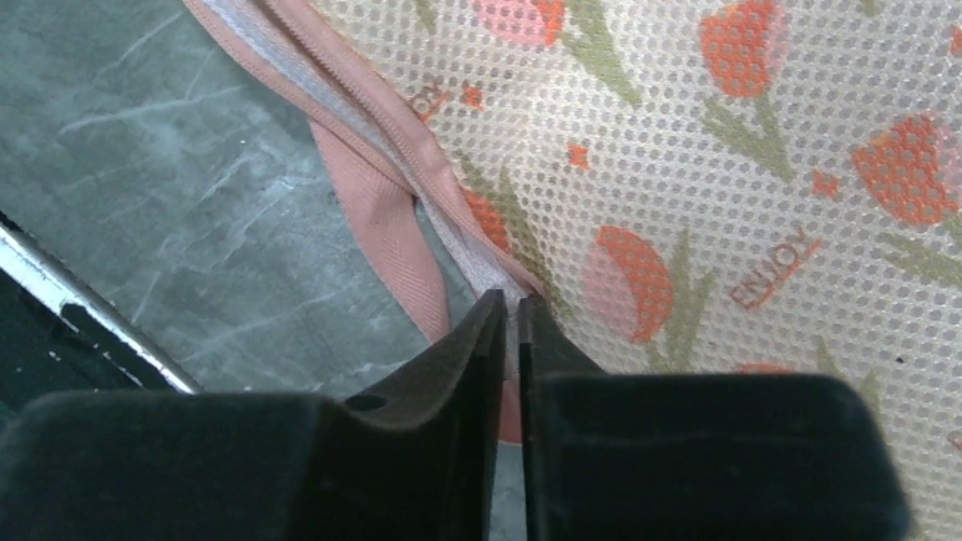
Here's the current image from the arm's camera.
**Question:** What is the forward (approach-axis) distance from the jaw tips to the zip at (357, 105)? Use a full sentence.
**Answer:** The approach depth from the fingertips to the zip at (357, 105) is about 1.3 inches.

